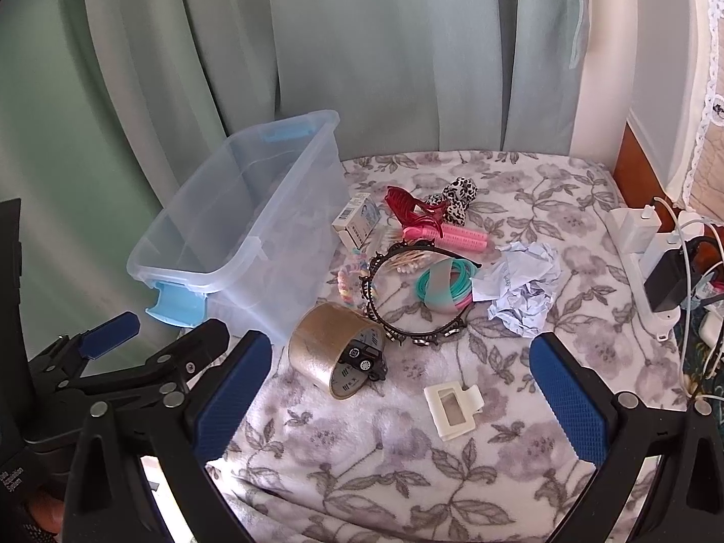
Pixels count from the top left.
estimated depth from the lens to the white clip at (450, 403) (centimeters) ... 26
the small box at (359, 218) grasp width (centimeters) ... 5
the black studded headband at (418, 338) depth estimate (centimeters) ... 32
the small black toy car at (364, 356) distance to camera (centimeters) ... 29
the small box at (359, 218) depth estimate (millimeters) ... 432
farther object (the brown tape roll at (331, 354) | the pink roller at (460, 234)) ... pink roller
